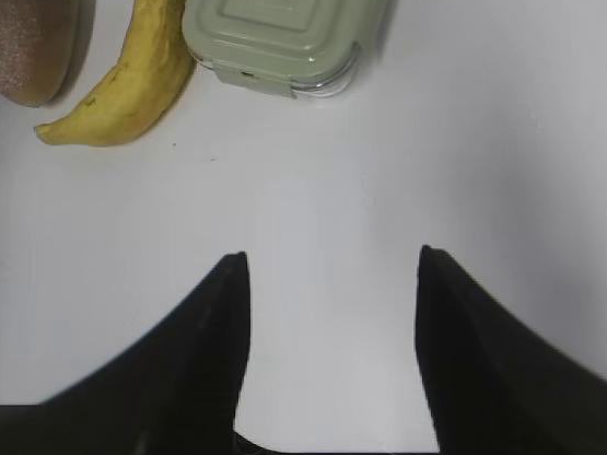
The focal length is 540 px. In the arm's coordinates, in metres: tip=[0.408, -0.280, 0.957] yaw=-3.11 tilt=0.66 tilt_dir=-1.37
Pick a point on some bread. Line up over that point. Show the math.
Bread: pixel (26, 21)
Spot straight below the gripper: (370, 295)
Gap right in the picture ≈ -0.201 m
Gap up in the picture ≈ 0.165 m
Picture right, in the arm's axes = (cos(yaw), sin(yaw)) = (cos(-3.11), sin(-3.11)) = (-1.000, -0.032)
Picture up, in the arm's axes = (-sin(yaw), cos(yaw)) = (0.032, -1.000)
Move = gap right × picture right + gap up × picture up = -0.201 × (-1.000, -0.032) + 0.165 × (0.032, -1.000) = (0.206, -0.159) m
Target = tip + move = (0.408, -0.280) + (0.206, -0.159) = (0.614, -0.439) m
Distance to move = √(0.206² + (-0.159)²) = 0.260 m
Lined up to begin with (within 0.02 m)? 0.260 ≥ 0.02, so no
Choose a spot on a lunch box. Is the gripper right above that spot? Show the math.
Lunch box: pixel (284, 6)
Spot straight below the gripper: (370, 295)
Gap right in the picture ≈ -0.039 m
Gap up in the picture ≈ 0.153 m
Picture right, in the arm's axes = (cos(yaw), sin(yaw)) = (cos(-3.11), sin(-3.11)) = (-1.000, -0.032)
Picture up, in the arm's axes = (-sin(yaw), cos(yaw)) = (0.032, -1.000)
Move = gap right × picture right + gap up × picture up = -0.039 × (-1.000, -0.032) + 0.153 × (0.032, -1.000) = (0.044, -0.152) m
Target = tip + move = (0.408, -0.280) + (0.044, -0.152) = (0.452, -0.432) m
Distance to move = √(0.044² + (-0.152)²) = 0.158 m
Lined up (within 0.02 m)? 0.158 ≥ 0.02, so no
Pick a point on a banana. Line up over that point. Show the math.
Banana: pixel (137, 66)
Spot straight below the gripper: (370, 295)
Gap right in the picture ≈ -0.135 m
Gap up in the picture ≈ 0.136 m
Picture right, in the arm's axes = (cos(yaw), sin(yaw)) = (cos(-3.11), sin(-3.11)) = (-1.000, -0.032)
Picture up, in the arm's axes = (-sin(yaw), cos(yaw)) = (0.032, -1.000)
Move = gap right × picture right + gap up × picture up = -0.135 × (-1.000, -0.032) + 0.136 × (0.032, -1.000) = (0.139, -0.132) m
Target = tip + move = (0.408, -0.280) + (0.139, -0.132) = (0.547, -0.412) m
Distance to move = √(0.139² + (-0.132)²) = 0.192 m
Lined up to begin with (within 0.02 m)? 0.192 ≥ 0.02, so no
